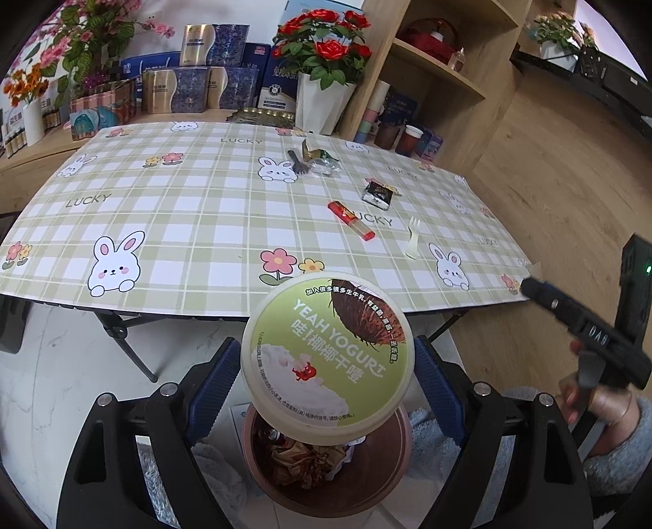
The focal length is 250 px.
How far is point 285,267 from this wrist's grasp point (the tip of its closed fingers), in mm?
164

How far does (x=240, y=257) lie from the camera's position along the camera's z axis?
274 mm

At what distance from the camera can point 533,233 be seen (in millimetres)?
601

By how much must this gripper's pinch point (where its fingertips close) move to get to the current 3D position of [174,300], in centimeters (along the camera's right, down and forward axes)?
(-14.7, -0.5, 8.4)

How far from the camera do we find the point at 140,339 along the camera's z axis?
59.1 centimetres

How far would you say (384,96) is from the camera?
62.9 cm

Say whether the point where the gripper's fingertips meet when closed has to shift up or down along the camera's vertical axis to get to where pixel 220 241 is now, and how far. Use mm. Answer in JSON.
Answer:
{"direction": "up", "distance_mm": 69}

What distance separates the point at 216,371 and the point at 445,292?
0.340 meters

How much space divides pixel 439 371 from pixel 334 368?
0.144 ft

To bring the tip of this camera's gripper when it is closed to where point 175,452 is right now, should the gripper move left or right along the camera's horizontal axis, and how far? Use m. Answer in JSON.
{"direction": "left", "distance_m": 0.037}

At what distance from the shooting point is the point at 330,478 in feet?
1.258

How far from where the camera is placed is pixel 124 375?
50.3cm

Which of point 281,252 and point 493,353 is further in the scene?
point 493,353

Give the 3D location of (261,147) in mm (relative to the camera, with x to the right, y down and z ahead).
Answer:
(-134, -265, 480)

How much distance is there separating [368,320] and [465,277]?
13.72 inches

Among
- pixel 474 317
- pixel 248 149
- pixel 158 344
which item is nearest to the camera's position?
pixel 248 149

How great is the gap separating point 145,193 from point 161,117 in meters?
0.541

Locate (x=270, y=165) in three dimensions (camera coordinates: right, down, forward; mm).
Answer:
(-100, -196, 433)

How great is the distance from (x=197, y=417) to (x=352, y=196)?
426mm

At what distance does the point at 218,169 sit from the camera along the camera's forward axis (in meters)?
0.381

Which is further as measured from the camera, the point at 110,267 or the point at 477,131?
the point at 477,131

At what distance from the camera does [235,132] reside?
505 mm

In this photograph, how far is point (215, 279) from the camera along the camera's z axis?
24.6 cm

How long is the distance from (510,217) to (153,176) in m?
1.006

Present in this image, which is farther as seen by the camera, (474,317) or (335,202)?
(474,317)

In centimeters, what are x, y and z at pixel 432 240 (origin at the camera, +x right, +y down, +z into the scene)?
(19.7, -5.4, 42.5)

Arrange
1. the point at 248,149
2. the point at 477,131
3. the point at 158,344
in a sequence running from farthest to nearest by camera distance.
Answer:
the point at 477,131, the point at 158,344, the point at 248,149
